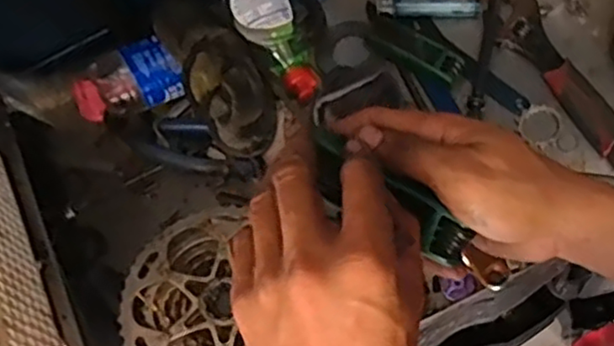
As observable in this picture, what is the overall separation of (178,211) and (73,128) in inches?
5.98

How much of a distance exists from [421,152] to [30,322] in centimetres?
33.0

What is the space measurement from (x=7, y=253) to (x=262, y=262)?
304 mm

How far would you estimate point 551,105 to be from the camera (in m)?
0.646

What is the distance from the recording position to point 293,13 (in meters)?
0.699

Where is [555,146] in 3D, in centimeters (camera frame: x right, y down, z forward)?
(25.3, -2.9, 62.5)

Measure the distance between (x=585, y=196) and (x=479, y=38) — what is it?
0.405 meters

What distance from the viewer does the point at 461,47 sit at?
2.314 feet

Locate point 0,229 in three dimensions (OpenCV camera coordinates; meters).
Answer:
(-0.223, 0.045, 0.550)

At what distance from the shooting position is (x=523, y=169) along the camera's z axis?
1.054ft

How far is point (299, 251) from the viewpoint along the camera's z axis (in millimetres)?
286

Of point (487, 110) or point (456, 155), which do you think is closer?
point (456, 155)

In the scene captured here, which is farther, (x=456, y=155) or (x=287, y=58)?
(x=287, y=58)

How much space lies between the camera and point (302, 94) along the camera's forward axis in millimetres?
686

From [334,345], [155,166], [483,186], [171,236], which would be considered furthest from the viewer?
[155,166]

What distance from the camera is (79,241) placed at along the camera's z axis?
721 millimetres

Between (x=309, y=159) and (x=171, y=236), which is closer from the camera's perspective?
(x=309, y=159)

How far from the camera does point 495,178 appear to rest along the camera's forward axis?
31.5cm

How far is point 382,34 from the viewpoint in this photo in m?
0.698

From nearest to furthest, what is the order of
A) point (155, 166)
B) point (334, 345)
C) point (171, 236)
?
point (334, 345) < point (171, 236) < point (155, 166)

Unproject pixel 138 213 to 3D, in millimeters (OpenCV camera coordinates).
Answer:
(-168, 45, 728)

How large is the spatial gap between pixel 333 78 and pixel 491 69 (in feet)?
0.563

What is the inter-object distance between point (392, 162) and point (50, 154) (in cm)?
53.5
